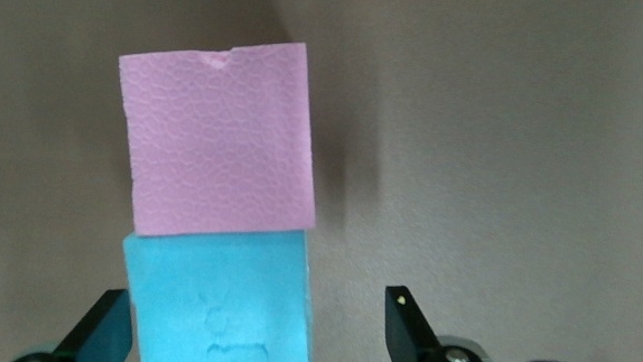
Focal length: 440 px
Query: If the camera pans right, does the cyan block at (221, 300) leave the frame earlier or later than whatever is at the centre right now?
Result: earlier
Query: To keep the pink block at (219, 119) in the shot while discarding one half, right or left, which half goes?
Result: right
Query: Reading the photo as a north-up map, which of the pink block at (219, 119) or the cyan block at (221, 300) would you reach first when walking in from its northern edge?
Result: the pink block
